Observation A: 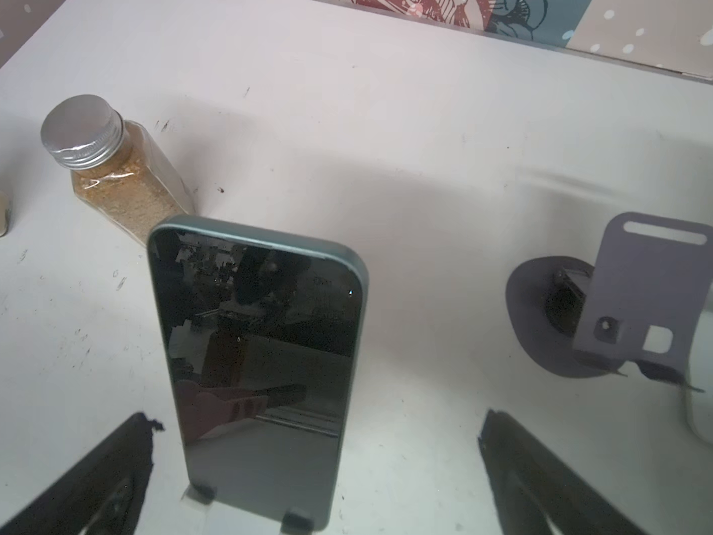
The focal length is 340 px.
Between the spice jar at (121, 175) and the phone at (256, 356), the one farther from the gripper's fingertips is the spice jar.
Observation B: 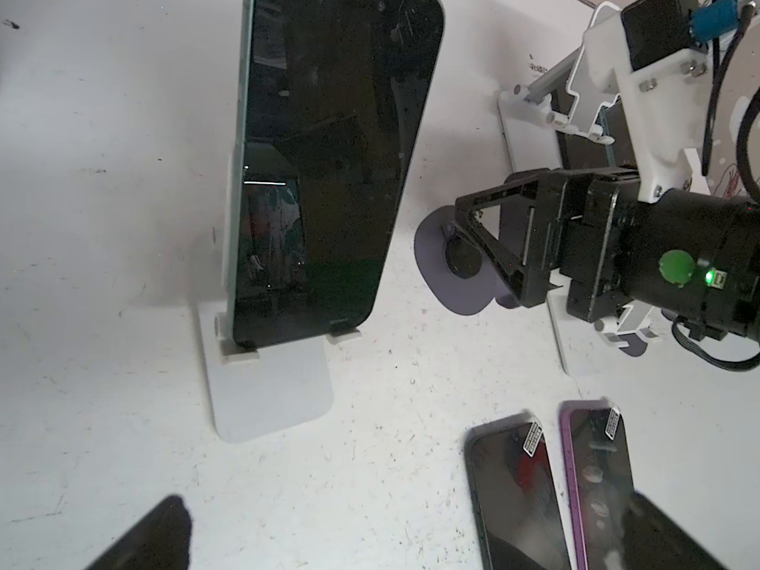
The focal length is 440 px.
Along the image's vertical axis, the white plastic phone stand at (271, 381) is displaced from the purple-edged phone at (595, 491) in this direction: up.
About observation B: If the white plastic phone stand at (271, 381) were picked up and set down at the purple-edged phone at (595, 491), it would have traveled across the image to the right.
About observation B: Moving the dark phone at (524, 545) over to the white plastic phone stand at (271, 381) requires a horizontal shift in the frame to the left.
